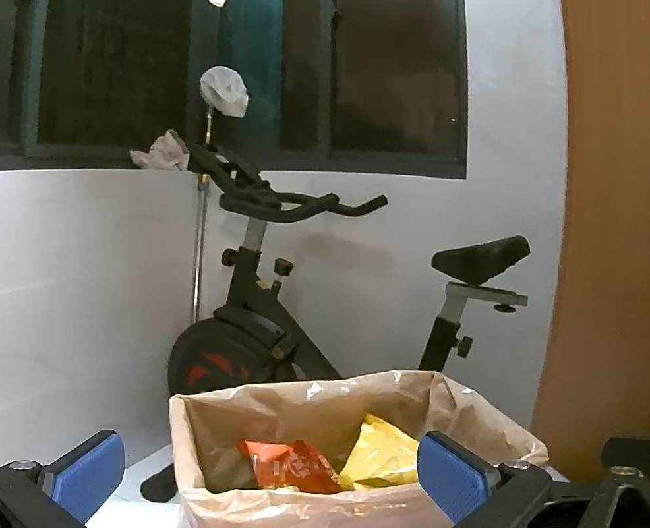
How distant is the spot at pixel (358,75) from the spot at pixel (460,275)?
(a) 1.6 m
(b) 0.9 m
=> b
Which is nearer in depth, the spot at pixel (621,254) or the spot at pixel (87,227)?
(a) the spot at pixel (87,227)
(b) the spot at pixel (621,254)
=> b
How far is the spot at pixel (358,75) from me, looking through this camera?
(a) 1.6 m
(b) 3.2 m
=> a
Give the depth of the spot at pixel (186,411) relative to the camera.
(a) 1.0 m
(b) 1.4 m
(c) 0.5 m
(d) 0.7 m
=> c
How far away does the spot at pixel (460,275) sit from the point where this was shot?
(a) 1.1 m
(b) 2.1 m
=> a
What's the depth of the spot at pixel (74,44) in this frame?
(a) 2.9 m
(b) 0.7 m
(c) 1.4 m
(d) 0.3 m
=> c
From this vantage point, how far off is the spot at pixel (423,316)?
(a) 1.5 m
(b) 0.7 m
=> a
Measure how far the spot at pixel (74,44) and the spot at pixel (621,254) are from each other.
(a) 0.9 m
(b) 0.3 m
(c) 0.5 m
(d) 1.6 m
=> d
